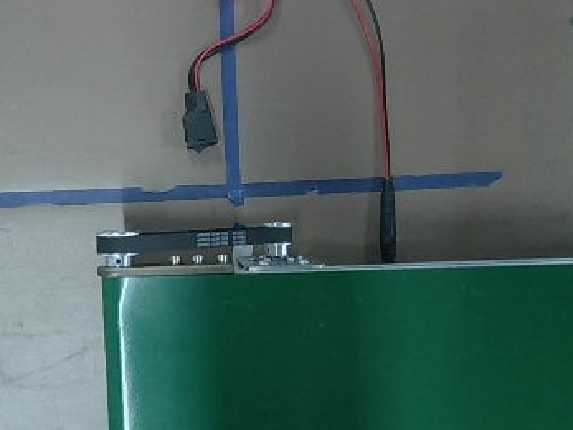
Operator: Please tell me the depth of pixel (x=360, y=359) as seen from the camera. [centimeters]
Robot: Looks like 46.9 centimeters.
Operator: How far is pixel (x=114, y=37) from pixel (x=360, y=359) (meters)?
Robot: About 0.262 meters.
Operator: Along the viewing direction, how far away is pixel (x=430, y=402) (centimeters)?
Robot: About 47.7 centimeters.
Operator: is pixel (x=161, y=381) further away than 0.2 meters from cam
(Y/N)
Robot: Y.
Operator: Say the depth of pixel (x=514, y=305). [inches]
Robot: About 19.0 inches from the camera.
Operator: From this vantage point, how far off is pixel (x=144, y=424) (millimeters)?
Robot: It's 450 millimeters away.
